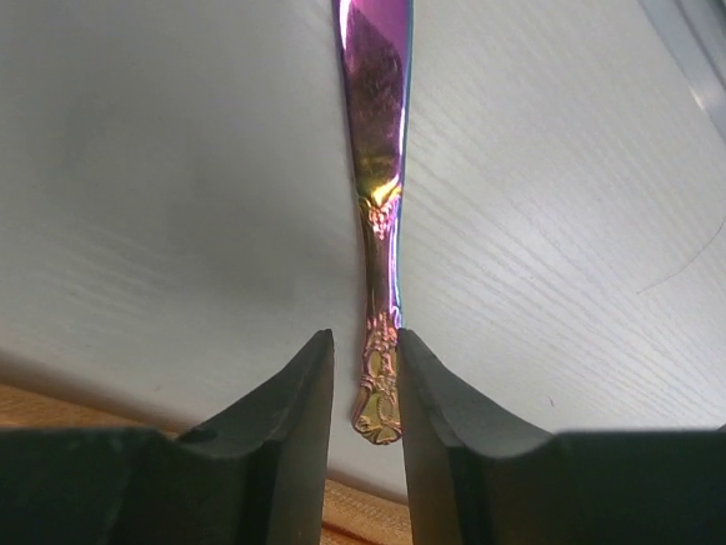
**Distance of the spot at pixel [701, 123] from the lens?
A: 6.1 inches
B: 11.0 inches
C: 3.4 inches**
A

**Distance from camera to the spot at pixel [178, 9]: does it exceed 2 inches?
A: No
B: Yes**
B

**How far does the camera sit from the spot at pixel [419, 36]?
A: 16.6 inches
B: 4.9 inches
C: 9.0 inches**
B

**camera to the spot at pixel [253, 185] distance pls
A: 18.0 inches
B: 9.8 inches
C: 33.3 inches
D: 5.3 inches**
D

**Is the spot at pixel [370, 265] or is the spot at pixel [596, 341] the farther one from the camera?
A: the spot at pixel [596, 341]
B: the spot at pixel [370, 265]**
A

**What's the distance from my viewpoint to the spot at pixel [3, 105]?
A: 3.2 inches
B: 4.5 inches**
B

